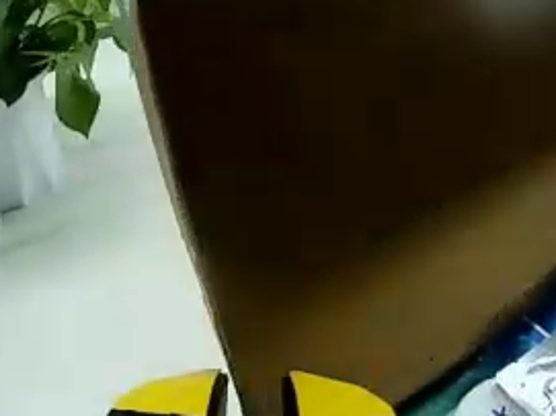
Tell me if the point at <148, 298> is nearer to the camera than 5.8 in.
Nope.

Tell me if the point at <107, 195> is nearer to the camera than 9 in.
Nope.

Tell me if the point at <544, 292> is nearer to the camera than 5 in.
Nope.

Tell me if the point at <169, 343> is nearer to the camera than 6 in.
Nope.

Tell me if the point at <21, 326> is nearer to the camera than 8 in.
Nope.

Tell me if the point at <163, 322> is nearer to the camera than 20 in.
Yep.

